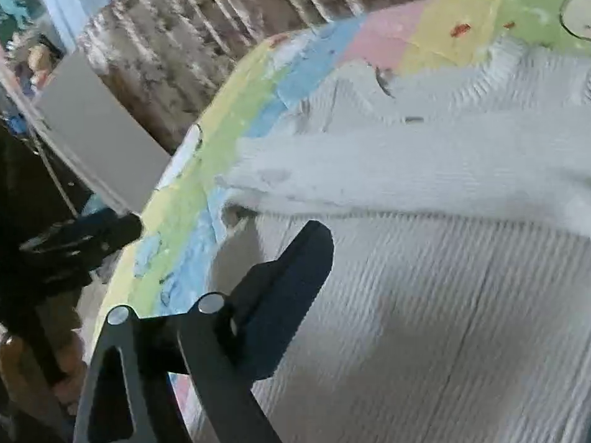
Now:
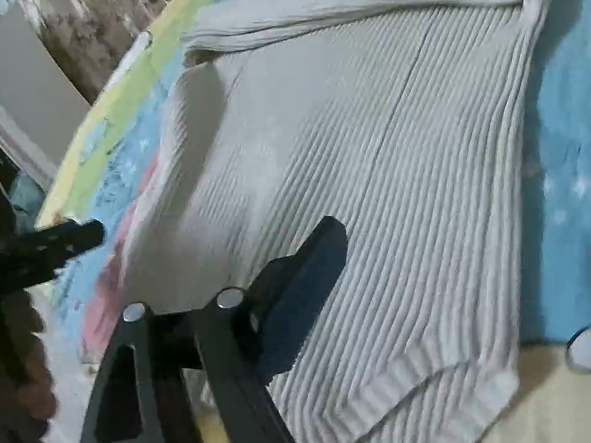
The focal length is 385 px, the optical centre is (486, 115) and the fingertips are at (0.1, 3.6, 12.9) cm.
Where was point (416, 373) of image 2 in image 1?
out of view
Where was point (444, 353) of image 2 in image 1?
out of view
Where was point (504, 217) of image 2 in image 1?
out of view
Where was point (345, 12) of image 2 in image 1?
[391, 209]
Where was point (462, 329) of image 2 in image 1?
out of view
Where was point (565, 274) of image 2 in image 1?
out of view
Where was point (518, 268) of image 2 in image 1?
out of view
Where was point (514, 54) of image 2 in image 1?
out of view
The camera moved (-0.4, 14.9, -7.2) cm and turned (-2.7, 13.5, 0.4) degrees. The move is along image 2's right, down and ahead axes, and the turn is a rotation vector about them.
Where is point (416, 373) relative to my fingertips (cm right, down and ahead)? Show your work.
In image 1: out of view, so can't triangulate
Depth ≈ 13.9 cm
Right of the camera ≈ -3.1 cm
Down from the camera ≈ 11.3 cm
From the fingertips = (right, down, depth) - fingertips = (-3.1, 11.3, 13.9) - (0.1, 3.6, 12.9) = (-3.2, 7.7, 1.0) cm
If I closed now, would that point be between the fingertips? no
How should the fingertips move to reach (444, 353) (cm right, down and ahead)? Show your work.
In image 1: out of view, so can't triangulate
Depth ≈ 14.4 cm
Right of the camera ≈ -1.8 cm
Down from the camera ≈ 10.4 cm
From the fingertips = (right, down, depth) - fingertips = (-1.8, 10.4, 14.4) - (0.1, 3.6, 12.9) = (-1.9, 6.8, 1.5) cm
If I closed now, would that point be between the fingertips? no
